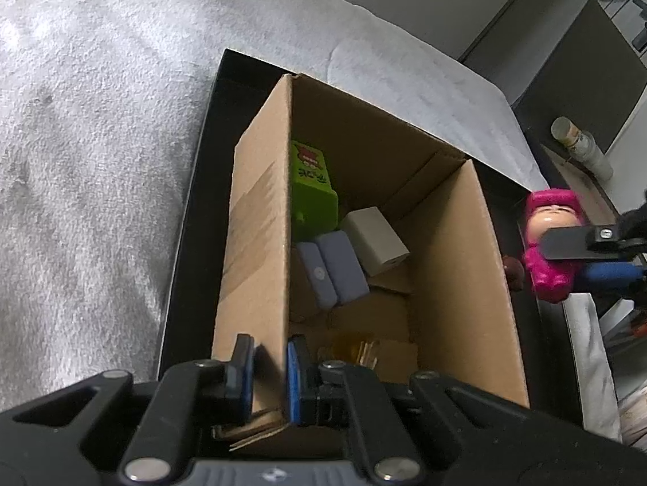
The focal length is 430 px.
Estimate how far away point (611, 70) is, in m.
0.770
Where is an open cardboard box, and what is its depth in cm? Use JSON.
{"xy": [450, 271], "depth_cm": 27.6}
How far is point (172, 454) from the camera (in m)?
0.061
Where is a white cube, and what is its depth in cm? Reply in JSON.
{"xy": [372, 234], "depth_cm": 30.3}
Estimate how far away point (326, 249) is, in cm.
24.8
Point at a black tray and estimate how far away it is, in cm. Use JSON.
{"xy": [192, 226], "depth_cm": 26.0}
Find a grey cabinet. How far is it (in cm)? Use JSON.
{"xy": [581, 82], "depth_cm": 79.1}
